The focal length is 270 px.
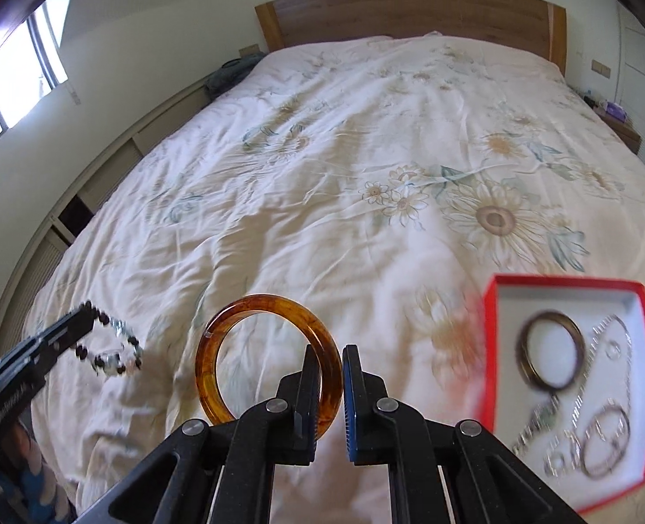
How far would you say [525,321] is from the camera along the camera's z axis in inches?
7.42

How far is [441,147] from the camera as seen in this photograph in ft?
1.216

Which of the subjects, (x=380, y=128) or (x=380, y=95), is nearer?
(x=380, y=128)

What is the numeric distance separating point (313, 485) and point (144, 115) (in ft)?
5.869

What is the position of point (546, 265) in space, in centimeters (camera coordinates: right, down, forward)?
(23.3, -0.2, 21.1)

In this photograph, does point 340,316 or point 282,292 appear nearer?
point 340,316

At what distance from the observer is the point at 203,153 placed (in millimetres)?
577

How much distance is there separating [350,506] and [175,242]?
0.382m

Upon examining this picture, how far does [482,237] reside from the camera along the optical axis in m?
0.253

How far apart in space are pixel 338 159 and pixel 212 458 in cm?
38.8

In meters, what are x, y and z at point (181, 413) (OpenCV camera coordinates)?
(-0.146, 0.151, 0.216)

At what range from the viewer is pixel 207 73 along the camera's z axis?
1460 mm

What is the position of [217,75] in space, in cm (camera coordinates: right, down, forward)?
(-71.6, -128.3, 142.2)

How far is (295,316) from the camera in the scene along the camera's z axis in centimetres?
11.9

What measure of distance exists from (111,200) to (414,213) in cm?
83.3

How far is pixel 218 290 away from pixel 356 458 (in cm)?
25.5

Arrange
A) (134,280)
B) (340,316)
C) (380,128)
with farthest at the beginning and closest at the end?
(380,128)
(134,280)
(340,316)

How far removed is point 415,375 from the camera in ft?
0.641

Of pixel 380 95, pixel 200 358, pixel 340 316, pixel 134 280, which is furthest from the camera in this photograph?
pixel 380 95

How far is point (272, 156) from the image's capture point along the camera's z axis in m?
0.456

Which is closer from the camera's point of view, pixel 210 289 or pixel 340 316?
pixel 340 316

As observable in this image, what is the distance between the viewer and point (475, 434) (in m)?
0.056

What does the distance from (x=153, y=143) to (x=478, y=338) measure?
1781mm
